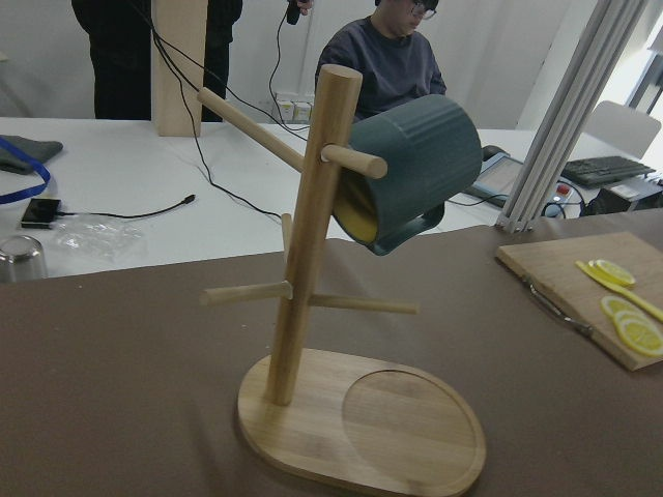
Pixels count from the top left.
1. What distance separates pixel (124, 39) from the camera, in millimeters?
Approx. 1293 mm
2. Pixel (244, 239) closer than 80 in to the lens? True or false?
True
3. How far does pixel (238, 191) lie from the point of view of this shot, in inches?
Approx. 37.5 in
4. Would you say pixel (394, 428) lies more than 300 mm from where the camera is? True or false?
True
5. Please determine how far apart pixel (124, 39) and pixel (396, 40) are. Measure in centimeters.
Approx. 93.5 cm
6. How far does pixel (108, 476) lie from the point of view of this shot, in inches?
Approx. 13.7 in
